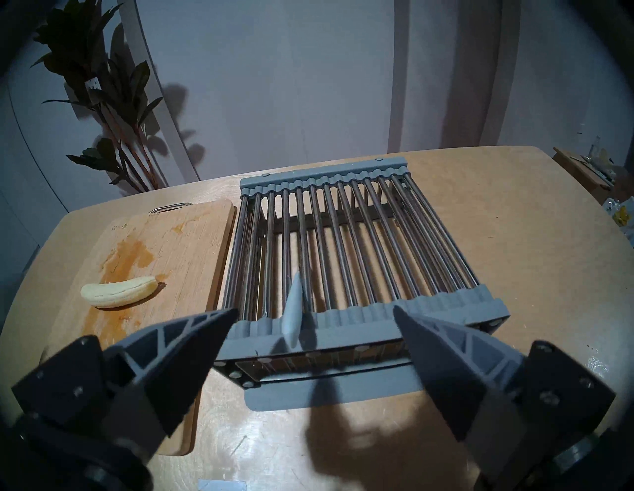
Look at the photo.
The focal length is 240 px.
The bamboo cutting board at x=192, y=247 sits 13 in from the camera.
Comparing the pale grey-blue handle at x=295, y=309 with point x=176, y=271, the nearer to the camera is the pale grey-blue handle at x=295, y=309.
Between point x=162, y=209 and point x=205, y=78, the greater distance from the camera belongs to point x=205, y=78.
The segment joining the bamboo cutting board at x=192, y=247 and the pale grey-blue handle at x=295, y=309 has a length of 10 in.
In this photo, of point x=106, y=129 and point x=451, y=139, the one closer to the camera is point x=106, y=129.
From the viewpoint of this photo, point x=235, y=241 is 10 in away.
